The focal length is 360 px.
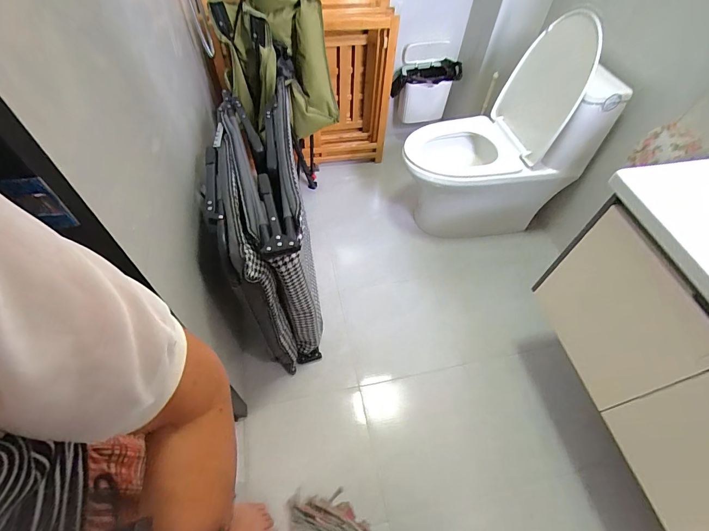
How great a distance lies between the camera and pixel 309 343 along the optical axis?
50.68 inches

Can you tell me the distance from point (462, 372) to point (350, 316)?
0.495 metres

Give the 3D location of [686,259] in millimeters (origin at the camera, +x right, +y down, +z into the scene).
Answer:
(665, -13, 717)

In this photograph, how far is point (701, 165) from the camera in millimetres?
824

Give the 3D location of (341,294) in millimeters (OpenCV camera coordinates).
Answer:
(-61, 130, 1637)

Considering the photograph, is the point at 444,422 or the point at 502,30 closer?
the point at 444,422

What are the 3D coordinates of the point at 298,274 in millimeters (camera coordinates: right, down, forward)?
(-145, 23, 922)

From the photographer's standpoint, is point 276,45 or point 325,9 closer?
point 276,45

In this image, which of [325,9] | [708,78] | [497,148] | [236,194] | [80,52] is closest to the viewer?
[236,194]

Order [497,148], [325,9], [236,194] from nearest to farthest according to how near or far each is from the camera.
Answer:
[236,194] < [497,148] < [325,9]

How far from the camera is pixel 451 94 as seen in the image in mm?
1972

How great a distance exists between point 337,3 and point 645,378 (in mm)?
1872

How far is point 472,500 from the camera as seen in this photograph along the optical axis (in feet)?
3.527

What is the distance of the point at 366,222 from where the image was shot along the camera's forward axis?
1.910 meters

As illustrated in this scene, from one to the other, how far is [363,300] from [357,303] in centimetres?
3.2

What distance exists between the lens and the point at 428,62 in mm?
2039

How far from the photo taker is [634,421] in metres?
0.876

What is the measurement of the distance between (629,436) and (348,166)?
1707 mm

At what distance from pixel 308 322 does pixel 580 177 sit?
131.1 centimetres

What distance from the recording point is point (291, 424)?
1253 mm

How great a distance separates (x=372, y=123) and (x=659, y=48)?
4.213 ft

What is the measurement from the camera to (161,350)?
9.59 inches

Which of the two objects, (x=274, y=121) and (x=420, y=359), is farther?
(x=420, y=359)
